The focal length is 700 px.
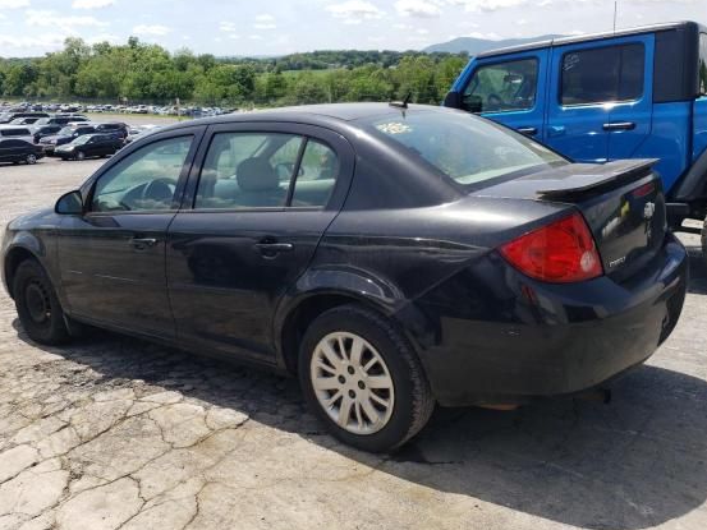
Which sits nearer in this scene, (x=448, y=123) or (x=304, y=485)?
(x=304, y=485)

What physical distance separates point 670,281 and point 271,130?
2078 millimetres

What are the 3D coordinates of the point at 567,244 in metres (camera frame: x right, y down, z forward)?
(0.84, -0.08, 2.76)

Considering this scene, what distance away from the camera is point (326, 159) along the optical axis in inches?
132

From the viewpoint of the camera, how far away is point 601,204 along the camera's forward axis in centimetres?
294

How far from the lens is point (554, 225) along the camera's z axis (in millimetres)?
2746

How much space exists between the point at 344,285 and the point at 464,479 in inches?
38.7

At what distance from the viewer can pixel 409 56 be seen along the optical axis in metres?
53.3

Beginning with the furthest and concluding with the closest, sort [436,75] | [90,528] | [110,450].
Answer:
[436,75] → [110,450] → [90,528]

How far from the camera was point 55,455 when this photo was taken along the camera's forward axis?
3356mm

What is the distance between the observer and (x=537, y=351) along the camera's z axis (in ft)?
8.93

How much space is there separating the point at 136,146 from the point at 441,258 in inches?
90.9

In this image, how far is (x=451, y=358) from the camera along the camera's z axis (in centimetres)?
287

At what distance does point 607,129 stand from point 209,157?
3769mm

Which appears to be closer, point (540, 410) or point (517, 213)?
point (517, 213)

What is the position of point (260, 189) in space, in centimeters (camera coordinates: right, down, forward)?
(-48, -39, 358)

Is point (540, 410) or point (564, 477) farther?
point (540, 410)

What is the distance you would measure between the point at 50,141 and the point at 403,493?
3609 cm

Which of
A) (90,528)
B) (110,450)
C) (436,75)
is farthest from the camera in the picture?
(436,75)

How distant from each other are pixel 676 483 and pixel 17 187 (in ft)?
66.8

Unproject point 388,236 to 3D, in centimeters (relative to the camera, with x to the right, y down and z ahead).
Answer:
(15, -12, 299)

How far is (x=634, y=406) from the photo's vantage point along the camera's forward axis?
3.65 metres

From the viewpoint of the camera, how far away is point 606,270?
2.90 metres
